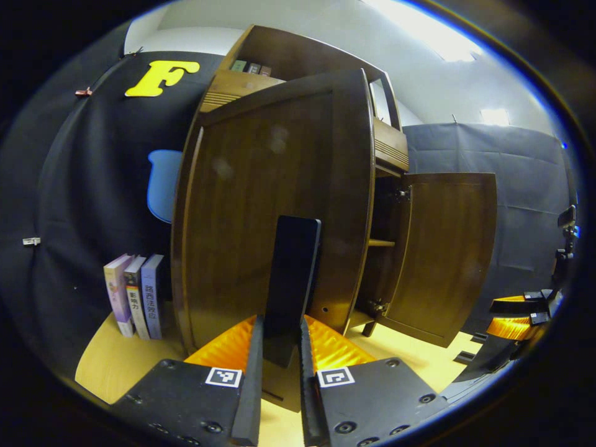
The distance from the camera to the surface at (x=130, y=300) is 32.2 centimetres.
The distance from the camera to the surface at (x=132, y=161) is 51.9 centimetres.
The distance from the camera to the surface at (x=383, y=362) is 6.4 centimetres.
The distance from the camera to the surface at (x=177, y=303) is 29.3 centimetres.
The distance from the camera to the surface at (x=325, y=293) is 14.2 centimetres.
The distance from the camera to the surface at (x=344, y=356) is 7.6 centimetres.
